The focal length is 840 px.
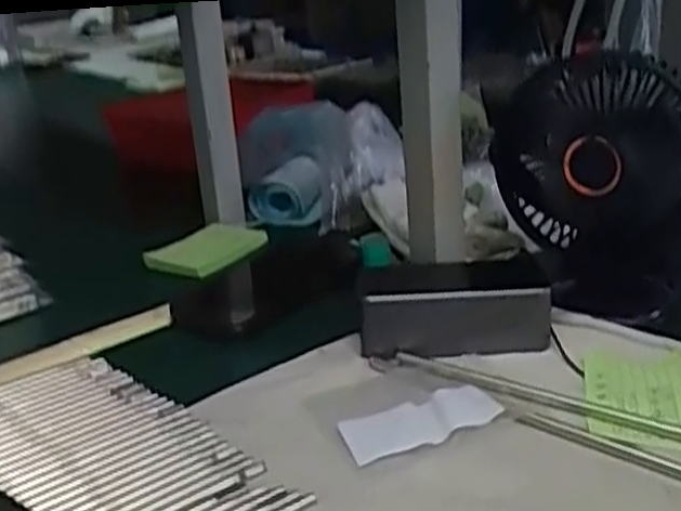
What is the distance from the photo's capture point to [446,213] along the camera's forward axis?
0.62 m

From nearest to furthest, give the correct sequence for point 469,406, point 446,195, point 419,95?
point 469,406, point 419,95, point 446,195

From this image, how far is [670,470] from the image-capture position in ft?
1.45

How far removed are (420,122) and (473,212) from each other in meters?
0.25

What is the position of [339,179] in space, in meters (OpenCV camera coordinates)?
(-0.001, -0.074, 0.823)

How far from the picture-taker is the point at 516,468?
45.3cm

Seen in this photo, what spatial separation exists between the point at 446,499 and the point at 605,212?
0.824 feet

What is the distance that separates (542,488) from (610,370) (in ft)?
0.44

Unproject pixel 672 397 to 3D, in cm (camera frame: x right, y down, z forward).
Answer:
(20.3, 8.7, 50.5)

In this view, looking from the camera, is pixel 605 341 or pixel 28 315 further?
pixel 28 315

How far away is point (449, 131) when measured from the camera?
60.0 cm

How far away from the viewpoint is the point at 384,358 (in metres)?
0.58

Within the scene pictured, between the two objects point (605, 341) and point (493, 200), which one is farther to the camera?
point (493, 200)

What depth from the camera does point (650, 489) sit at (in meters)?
0.42

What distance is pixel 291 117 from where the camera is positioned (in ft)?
3.24

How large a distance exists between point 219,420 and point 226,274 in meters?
0.27

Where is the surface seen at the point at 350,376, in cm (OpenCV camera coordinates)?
(0.7, 8.0, 55.7)

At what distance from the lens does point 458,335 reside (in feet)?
1.91

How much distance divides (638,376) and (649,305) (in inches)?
4.01

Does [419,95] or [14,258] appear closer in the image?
[419,95]

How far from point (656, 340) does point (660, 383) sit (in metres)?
0.05

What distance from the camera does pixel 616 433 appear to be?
18.85 inches

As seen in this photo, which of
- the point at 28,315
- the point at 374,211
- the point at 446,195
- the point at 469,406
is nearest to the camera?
the point at 469,406
